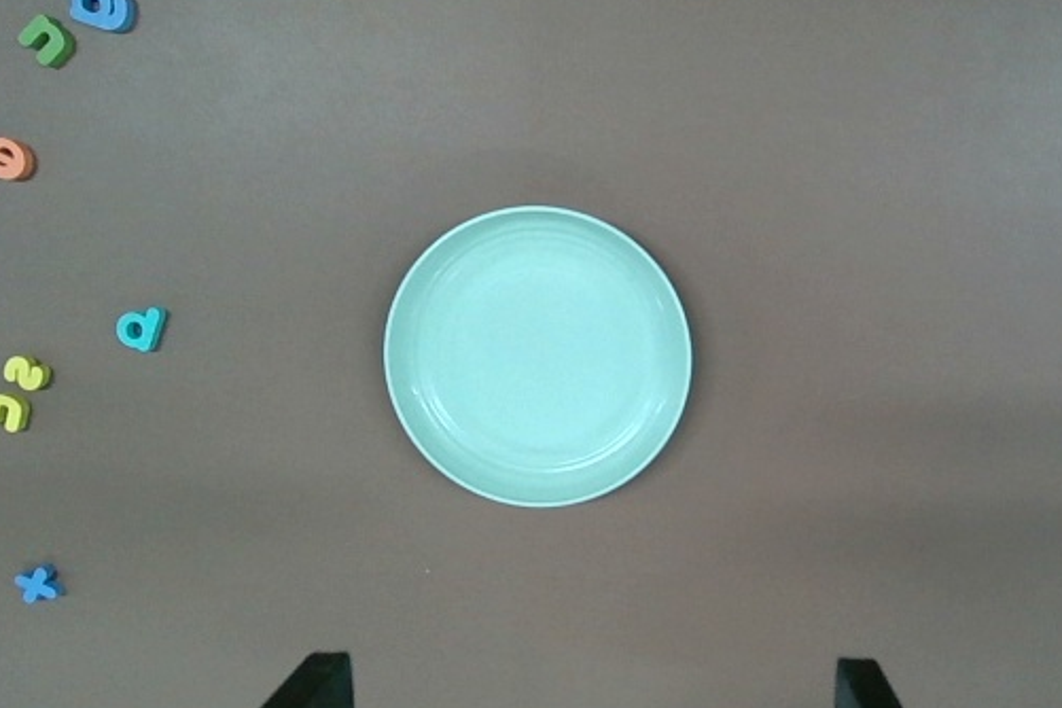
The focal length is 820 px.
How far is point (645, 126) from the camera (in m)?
0.528
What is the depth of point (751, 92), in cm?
52.4
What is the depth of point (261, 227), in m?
0.541
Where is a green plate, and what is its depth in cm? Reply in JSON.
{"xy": [535, 357], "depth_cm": 55.3}
